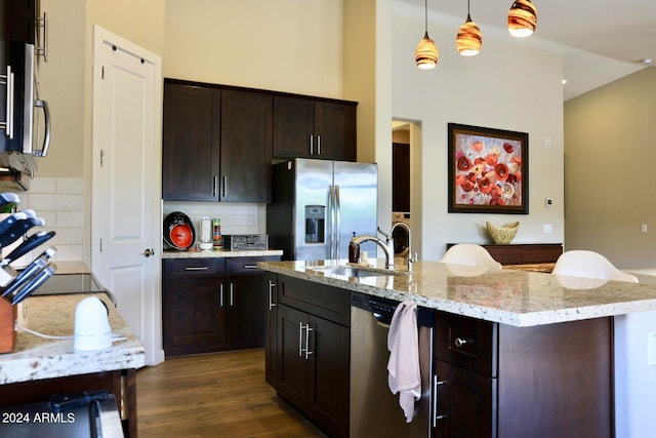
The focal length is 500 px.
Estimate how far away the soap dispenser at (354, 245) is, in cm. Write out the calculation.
Edge pixels: (354, 231), (354, 263)
Physical size parallel to the image plane ≈ 19.5 cm
Size in the image = 263 − 231 = 32 px
Distance from the camera = focal length × physical size ÷ size in the image = 500 × 19.5 ÷ 32 = 304.7 cm
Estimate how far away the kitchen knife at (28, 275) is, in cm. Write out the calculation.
Edge pixels: (2, 295), (55, 250)
Physical size parallel to the image plane ≈ 13.9 cm
Size in the image = √((55 − 2)² + (295 − 250)²) = 70 px
Distance from the camera = focal length × physical size ÷ size in the image = 500 × 13.9 ÷ 70 = 99.3 cm
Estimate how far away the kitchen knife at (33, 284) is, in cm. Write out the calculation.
Edge pixels: (11, 303), (54, 266)
Physical size parallel to the image plane ≈ 11.4 cm
Size in the image = √((54 − 11)² + (303 − 266)²) = 57 px
Distance from the camera = focal length × physical size ÷ size in the image = 500 × 11.4 ÷ 57 = 100.0 cm
